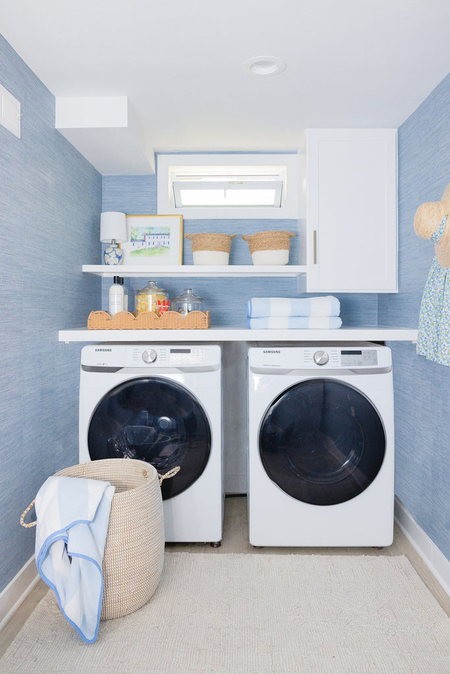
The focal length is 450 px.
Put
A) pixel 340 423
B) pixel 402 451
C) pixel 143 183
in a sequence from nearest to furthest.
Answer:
pixel 340 423, pixel 402 451, pixel 143 183

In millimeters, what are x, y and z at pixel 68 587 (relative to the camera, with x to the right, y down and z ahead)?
(-510, 818, 1476)

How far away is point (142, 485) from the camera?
1.71 metres

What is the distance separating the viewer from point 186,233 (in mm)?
2684

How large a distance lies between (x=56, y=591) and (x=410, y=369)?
5.90 ft

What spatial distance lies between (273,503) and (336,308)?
38.1 inches

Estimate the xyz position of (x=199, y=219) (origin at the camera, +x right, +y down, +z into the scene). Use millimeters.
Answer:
(-155, -726, 2793)

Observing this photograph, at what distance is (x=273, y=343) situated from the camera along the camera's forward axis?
7.69ft

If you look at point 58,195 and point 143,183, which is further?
point 143,183

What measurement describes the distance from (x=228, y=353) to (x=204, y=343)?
0.34 metres

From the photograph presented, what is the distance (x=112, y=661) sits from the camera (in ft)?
4.72

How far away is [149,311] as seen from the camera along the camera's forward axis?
2.35 meters

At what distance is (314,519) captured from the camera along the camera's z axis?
2049 millimetres

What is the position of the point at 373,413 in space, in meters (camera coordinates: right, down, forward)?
(0.66, 0.34, 2.01)

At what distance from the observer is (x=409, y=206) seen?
2258 millimetres

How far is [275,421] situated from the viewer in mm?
2023

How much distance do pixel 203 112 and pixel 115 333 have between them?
46.1 inches

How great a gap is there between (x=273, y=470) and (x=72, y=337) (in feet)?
3.63

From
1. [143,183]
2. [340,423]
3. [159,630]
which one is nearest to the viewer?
[159,630]

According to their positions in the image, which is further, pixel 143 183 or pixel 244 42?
pixel 143 183

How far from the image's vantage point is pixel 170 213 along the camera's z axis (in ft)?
9.12

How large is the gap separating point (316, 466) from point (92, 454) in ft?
3.32

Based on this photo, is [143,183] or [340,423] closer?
[340,423]
